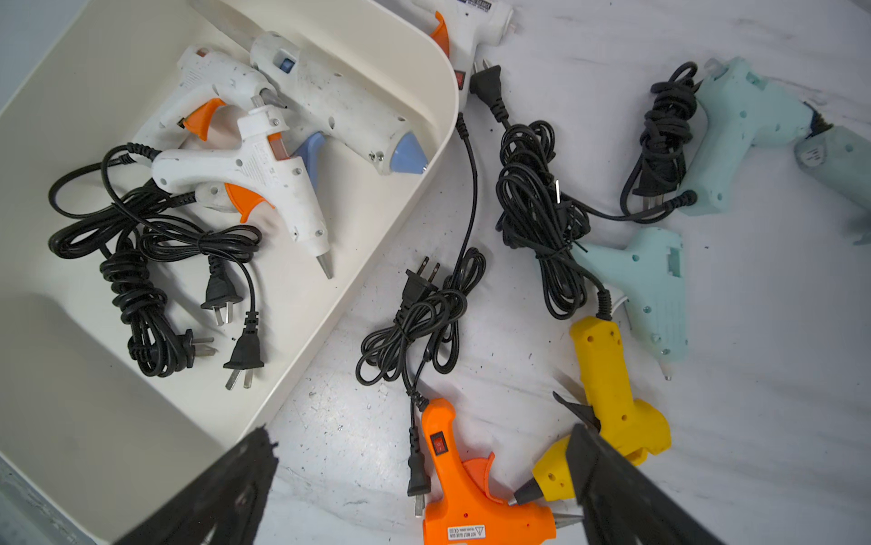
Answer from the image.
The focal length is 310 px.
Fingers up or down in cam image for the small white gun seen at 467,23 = up
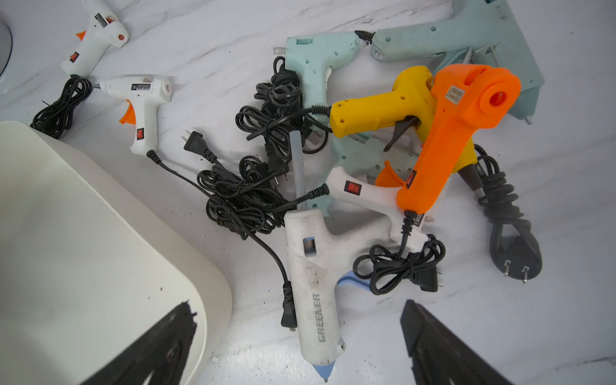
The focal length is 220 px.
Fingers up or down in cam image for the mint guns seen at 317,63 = up
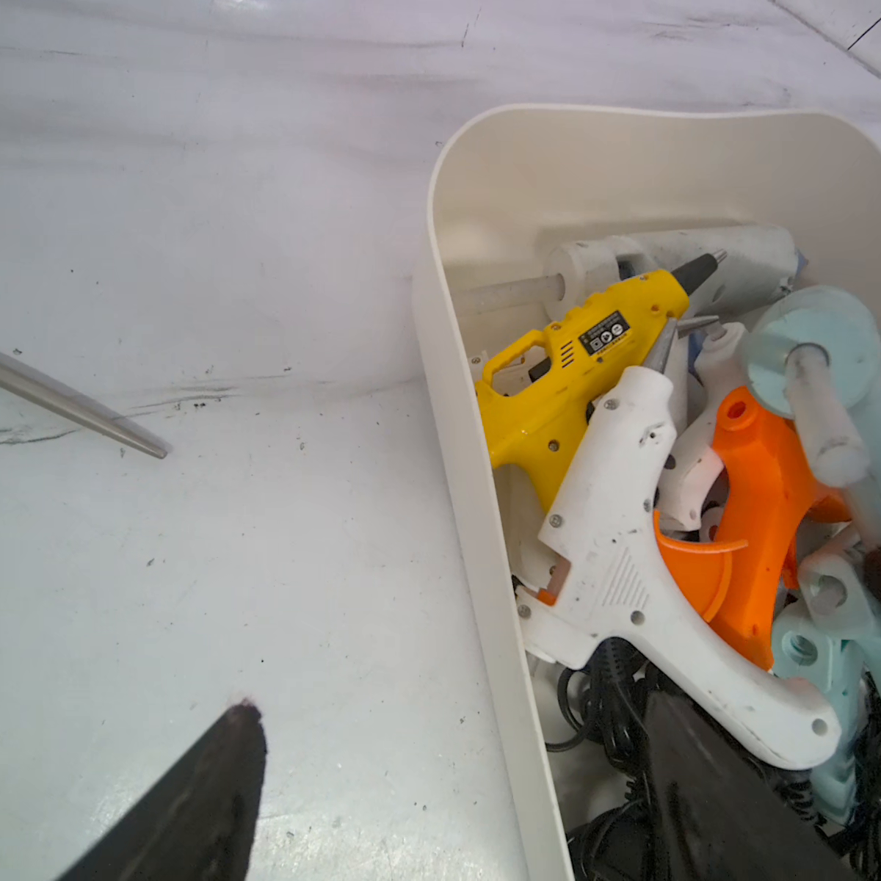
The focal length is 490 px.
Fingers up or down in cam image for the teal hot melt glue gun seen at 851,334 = up
